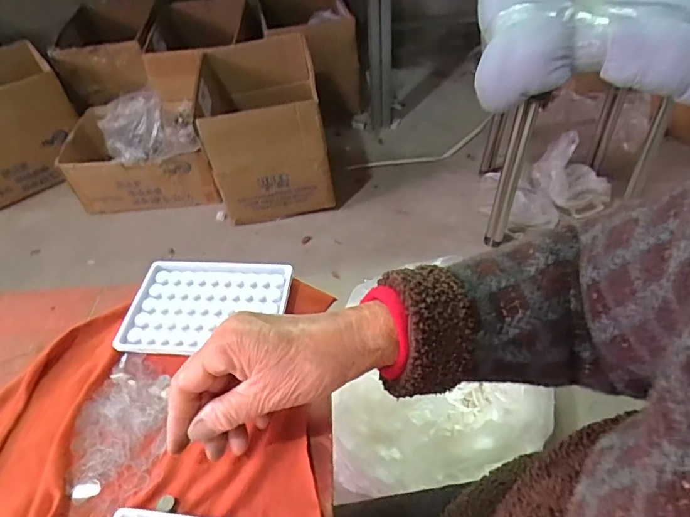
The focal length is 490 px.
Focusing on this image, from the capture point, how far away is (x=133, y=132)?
129.7 centimetres

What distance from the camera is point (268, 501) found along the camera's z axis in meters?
0.31

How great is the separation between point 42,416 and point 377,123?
4.560ft

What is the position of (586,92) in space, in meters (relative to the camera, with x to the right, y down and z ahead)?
(0.716, -0.493, 1.454)

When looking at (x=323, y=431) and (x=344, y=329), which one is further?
(x=323, y=431)

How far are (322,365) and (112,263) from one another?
1110 mm

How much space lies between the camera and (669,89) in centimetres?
79.8

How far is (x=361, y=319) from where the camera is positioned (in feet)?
1.02

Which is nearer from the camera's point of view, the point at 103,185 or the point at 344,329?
the point at 344,329

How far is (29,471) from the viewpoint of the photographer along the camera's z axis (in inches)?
13.11

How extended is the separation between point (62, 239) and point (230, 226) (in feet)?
1.58

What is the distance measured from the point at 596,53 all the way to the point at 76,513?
960 mm

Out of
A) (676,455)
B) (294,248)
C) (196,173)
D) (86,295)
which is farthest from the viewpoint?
(196,173)

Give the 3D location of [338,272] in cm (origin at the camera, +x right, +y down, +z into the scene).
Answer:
(-1.5, 3.3, 115.0)

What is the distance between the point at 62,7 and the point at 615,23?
1688 mm

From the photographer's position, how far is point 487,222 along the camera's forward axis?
1.20m

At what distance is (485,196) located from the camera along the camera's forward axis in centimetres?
128.1

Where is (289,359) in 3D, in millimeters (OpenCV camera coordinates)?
(-33, 60, 291)

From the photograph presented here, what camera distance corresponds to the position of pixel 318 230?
1.23 meters

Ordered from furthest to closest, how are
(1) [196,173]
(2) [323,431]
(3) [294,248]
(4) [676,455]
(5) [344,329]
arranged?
(1) [196,173]
(3) [294,248]
(2) [323,431]
(5) [344,329]
(4) [676,455]

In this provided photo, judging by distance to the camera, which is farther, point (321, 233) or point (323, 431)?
point (321, 233)

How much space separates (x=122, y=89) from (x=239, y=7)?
0.47 m

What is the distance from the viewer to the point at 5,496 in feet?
1.06
